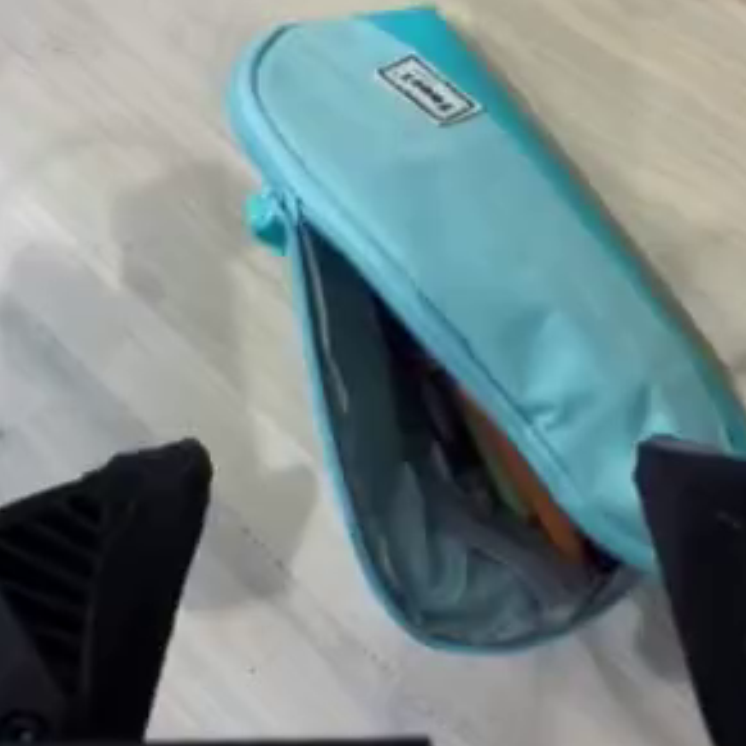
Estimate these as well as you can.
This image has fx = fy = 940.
[request] width check, the light blue pencil pouch @ (470, 280) vs 7 inches: is it wider
Reply YES or NO.
[reply] NO
[request] depth of the light blue pencil pouch @ (470, 280)
(Unit: inches) A rough figure will do. Write numbers in words.
[reply] eleven inches
[request] wondering how long the light blue pencil pouch @ (470, 280) is
(Unit: inches) A rough figure will do. Write numbers in words.
[reply] eight inches
